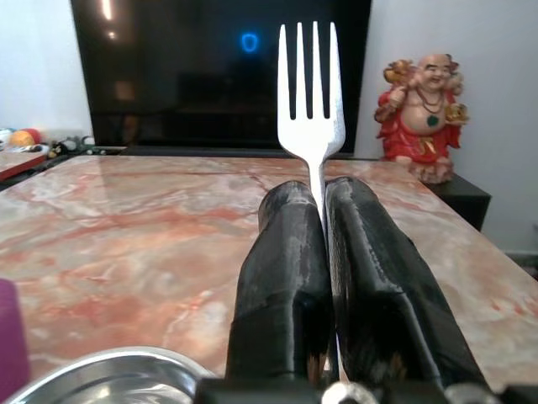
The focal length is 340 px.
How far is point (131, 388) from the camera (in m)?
0.223
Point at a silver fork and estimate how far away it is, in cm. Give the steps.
Position in the image: (313, 139)
Edges: (277, 132), (344, 126)
Apparent size = √((344 − 277)² + (132 − 126)²) = 67 px
Actual size ≈ 2.2 cm
Distance = focal length × actual size / apparent size = 340 × 2.2 / 67 = 11.2 cm
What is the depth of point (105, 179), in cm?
73.4
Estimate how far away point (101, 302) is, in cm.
35.8
